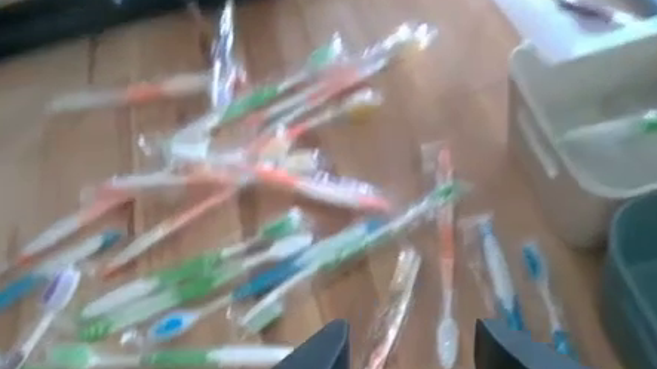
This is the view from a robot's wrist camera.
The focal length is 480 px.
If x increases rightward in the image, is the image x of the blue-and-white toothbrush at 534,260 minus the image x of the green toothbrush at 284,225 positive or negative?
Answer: positive
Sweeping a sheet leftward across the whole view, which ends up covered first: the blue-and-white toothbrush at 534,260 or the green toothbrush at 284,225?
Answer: the blue-and-white toothbrush
